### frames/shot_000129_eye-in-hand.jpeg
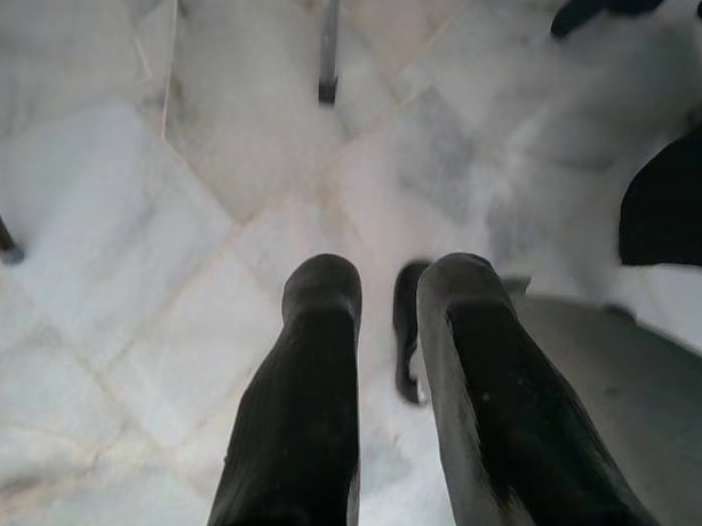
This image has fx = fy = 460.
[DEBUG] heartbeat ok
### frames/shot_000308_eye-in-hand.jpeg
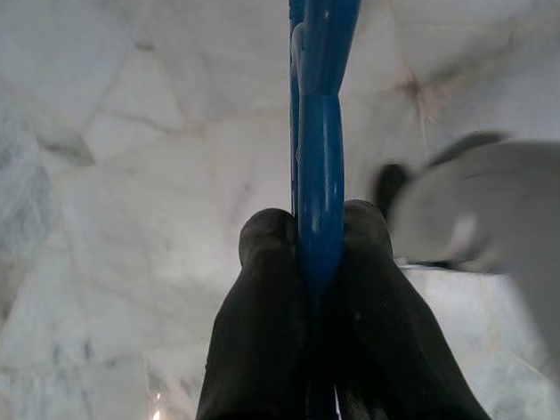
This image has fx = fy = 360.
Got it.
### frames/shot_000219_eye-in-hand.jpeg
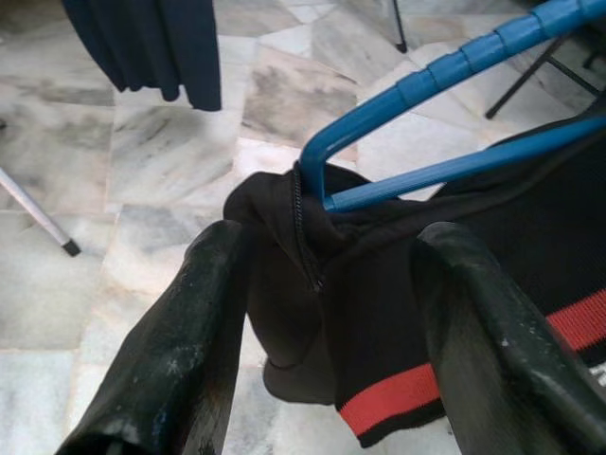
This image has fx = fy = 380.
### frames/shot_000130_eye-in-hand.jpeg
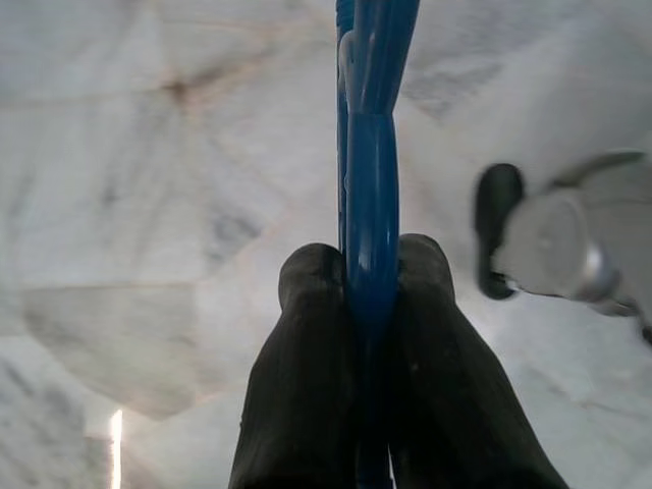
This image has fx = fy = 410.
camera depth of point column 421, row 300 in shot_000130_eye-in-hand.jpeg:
7.0 cm
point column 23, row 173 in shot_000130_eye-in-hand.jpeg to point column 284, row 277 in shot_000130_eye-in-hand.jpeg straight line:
87.6 cm
